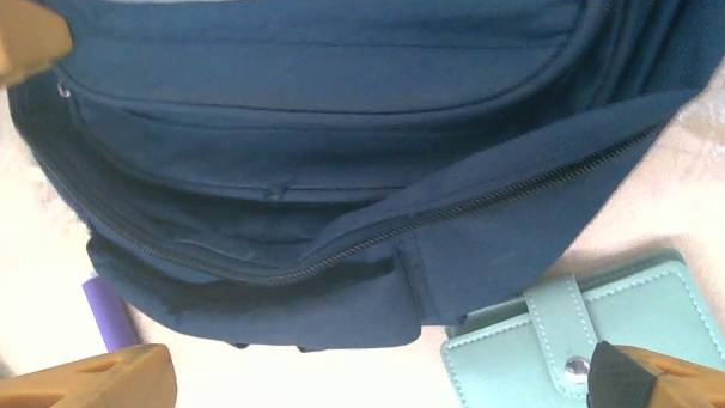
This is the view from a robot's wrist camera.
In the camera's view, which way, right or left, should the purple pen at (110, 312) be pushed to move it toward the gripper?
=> Right
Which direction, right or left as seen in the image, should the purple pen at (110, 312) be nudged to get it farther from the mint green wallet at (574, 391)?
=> Left
